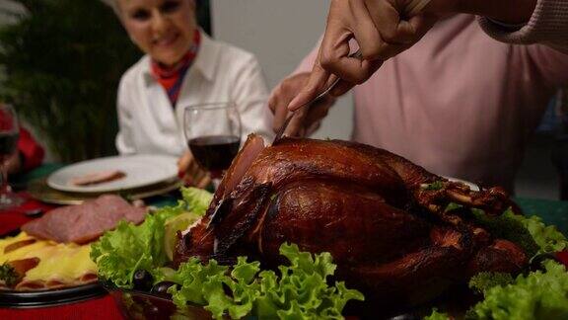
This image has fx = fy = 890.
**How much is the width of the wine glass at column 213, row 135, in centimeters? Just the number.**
8.9

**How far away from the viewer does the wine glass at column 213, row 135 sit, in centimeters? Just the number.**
145.6

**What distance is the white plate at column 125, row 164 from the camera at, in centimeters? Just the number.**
180.6

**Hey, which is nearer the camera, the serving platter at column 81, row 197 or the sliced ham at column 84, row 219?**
sliced ham

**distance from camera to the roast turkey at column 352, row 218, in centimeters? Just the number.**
100.4

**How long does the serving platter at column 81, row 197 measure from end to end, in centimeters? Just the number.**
27.5

